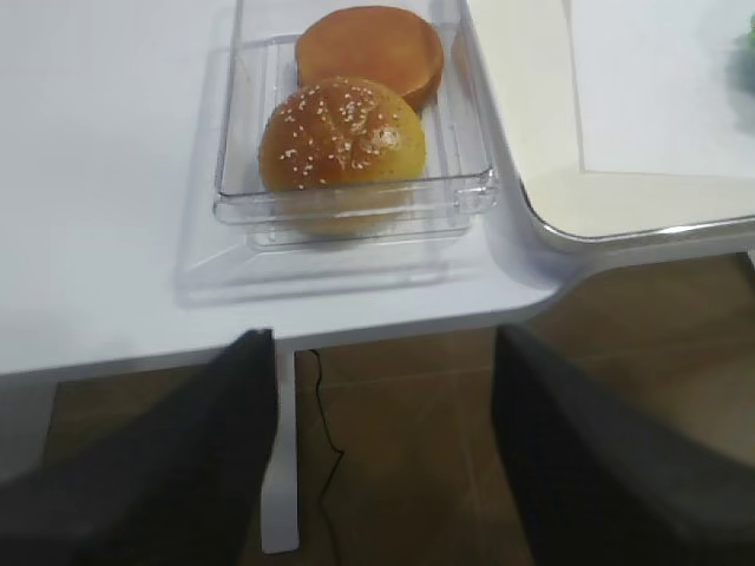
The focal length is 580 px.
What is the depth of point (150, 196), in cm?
34.1
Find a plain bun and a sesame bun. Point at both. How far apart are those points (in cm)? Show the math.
Plain bun: at (369, 46), depth: about 35.6 cm
Sesame bun: at (343, 133), depth: about 30.0 cm
Gap across the image: about 6.6 cm
Depth gap = 35.6 - 30.0 = 5.6 cm
Total distance = sqrt(gap across the image^2 + depth gap^2) = sqrt(6.6^2 + 5.6^2) = 8.7 cm
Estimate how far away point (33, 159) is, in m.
0.363
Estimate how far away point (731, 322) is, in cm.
113.4
